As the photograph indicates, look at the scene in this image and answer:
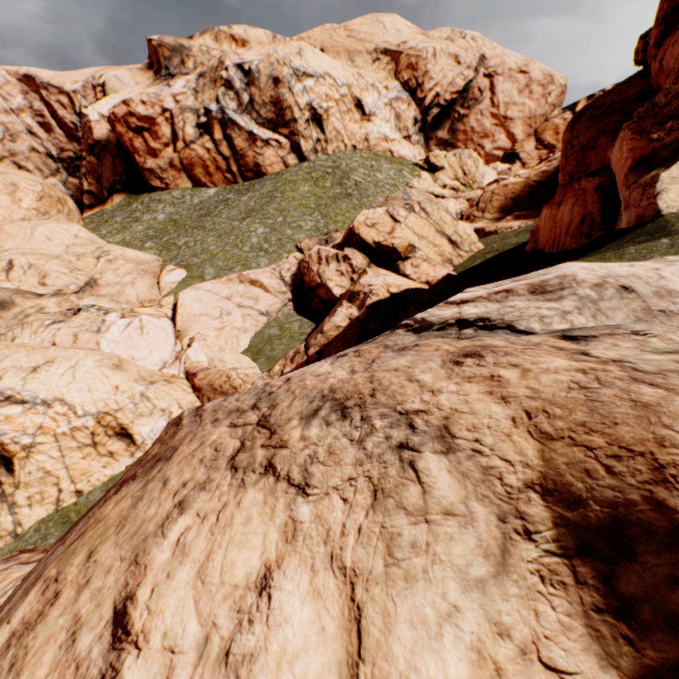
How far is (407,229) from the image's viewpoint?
84.4 ft

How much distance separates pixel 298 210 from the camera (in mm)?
37750

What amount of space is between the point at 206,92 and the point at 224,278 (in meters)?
32.1

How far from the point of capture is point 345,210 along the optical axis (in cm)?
3828

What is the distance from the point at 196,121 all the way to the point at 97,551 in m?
54.2

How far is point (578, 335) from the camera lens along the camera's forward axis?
2305 mm

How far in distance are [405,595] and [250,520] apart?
73 cm

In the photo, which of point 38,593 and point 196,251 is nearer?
point 38,593

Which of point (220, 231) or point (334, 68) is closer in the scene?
point (220, 231)

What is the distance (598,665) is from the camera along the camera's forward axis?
0.88 m

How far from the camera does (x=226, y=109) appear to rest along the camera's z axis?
43.1m

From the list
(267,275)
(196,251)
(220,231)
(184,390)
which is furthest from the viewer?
(220,231)

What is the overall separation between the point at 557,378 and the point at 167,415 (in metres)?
20.7

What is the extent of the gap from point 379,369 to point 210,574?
5.65ft

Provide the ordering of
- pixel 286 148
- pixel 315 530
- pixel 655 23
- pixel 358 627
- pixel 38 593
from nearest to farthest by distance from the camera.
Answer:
pixel 358 627 → pixel 315 530 → pixel 38 593 → pixel 655 23 → pixel 286 148

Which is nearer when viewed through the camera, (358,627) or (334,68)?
(358,627)

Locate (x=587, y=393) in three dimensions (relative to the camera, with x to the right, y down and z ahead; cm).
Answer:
(101, 22, 138)

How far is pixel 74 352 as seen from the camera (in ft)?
58.2

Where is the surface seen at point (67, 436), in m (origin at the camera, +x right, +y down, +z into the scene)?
(-12.55, 4.48, 15.66)

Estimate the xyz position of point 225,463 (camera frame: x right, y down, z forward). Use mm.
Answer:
(-688, 745, 2047)

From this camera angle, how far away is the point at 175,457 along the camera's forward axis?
248 centimetres

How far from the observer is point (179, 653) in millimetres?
1066

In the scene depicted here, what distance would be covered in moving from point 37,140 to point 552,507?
88.9 meters
